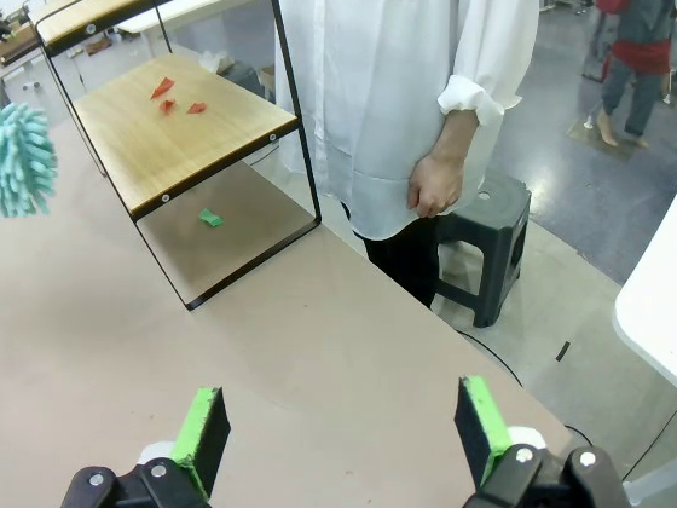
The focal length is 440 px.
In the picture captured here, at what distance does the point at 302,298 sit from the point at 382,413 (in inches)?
6.53

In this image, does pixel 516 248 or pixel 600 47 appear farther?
pixel 600 47

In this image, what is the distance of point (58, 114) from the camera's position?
2.169m

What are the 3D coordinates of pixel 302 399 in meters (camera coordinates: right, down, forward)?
(-0.035, 0.144, 0.414)

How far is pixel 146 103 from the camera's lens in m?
0.541

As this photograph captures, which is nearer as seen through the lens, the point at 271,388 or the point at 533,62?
the point at 271,388

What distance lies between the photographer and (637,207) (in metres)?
1.610

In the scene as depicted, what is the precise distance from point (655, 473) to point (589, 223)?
4.141 ft

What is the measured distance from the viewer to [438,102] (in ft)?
2.002

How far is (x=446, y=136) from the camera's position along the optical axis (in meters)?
0.635

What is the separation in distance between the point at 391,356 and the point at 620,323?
0.889 feet

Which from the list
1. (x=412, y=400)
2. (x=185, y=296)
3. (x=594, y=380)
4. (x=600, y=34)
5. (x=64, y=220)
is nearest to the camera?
(x=412, y=400)

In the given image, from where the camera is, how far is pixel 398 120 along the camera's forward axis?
0.624 meters

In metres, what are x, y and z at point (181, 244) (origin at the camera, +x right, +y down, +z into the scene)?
(-0.217, -0.013, 0.579)

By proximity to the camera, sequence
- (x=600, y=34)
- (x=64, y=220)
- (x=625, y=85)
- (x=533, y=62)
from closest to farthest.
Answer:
(x=64, y=220)
(x=625, y=85)
(x=600, y=34)
(x=533, y=62)

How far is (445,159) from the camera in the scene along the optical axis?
651 millimetres

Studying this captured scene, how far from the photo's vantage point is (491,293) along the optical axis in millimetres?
1260

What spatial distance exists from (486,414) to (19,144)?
1.266ft

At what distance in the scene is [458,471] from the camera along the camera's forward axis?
349mm

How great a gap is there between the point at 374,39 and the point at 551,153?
5.508 ft

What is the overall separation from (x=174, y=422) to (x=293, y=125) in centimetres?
34.0

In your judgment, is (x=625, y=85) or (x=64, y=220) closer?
(x=64, y=220)

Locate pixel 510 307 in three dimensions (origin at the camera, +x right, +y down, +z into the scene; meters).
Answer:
(0.580, 0.177, 1.381)
